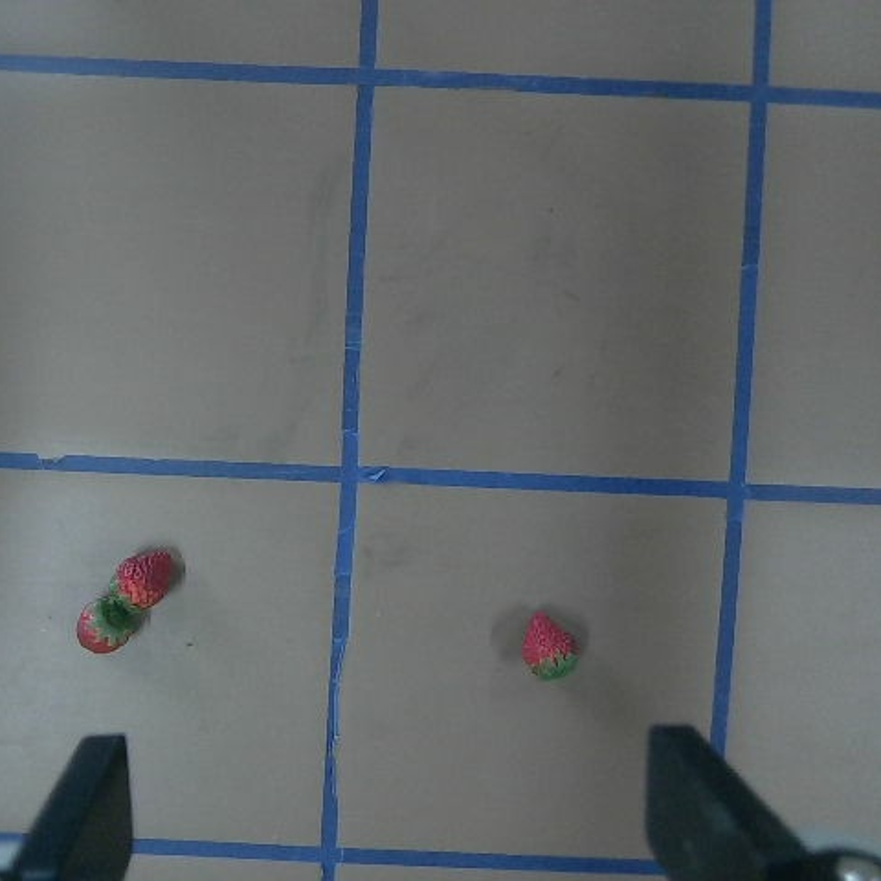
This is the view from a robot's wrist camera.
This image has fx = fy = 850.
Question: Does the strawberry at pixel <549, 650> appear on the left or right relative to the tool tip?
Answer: Right.

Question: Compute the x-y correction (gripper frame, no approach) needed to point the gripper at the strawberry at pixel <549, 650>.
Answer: Right by 11.8 cm / down by 9.7 cm.

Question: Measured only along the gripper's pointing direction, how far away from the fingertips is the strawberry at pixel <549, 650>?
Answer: 32.6 cm.

